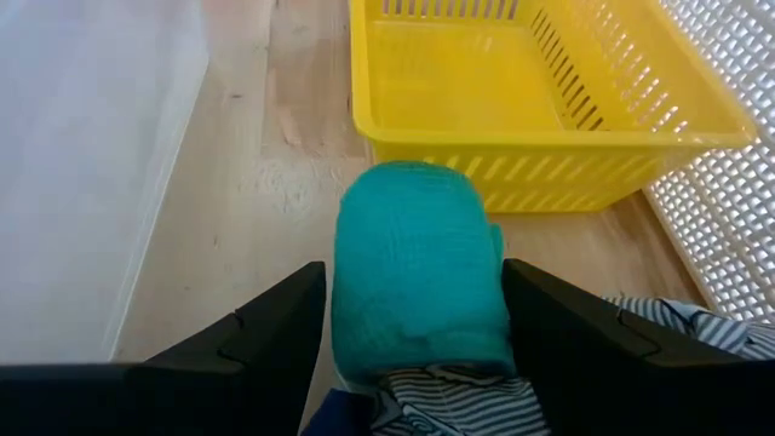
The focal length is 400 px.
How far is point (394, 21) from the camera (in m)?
0.220
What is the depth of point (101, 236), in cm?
13.8
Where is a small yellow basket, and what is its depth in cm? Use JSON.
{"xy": [509, 84], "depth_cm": 20.2}
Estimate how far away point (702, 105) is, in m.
0.126
